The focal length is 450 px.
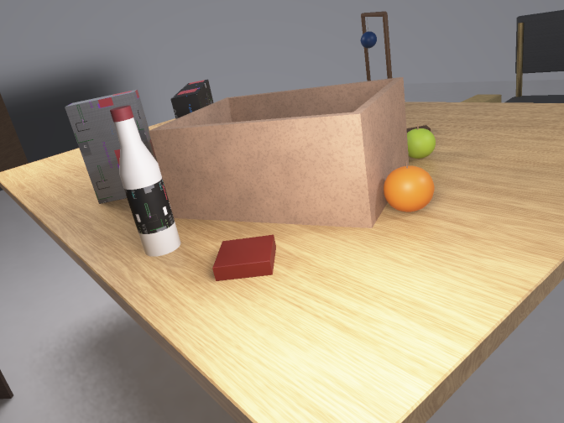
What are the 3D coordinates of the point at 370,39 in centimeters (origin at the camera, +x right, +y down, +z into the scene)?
(23.4, -45.6, 120.2)

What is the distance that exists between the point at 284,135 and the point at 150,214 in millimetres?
235

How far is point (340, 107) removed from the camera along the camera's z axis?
0.87 m

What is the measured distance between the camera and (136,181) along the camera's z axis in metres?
0.65

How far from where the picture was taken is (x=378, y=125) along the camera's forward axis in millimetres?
681

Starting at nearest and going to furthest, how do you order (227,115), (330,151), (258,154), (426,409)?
(426,409)
(330,151)
(258,154)
(227,115)

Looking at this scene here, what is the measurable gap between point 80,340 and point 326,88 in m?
1.54

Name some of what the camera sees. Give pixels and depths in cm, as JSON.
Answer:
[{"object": "bottle", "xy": [144, 188], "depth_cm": 65.8}, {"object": "box", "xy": [245, 258], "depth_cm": 60.0}]

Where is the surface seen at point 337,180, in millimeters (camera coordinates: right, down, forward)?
(81, -46, 657)

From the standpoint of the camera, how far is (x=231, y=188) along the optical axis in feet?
2.46

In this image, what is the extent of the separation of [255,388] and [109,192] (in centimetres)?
71.8

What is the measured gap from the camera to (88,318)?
77.60 inches

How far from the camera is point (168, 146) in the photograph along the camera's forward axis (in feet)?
2.53

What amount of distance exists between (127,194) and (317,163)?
0.946ft

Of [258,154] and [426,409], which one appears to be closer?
[426,409]

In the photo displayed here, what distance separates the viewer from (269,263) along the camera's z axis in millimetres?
583

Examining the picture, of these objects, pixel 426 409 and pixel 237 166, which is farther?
pixel 237 166

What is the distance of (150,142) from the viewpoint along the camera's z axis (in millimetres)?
999
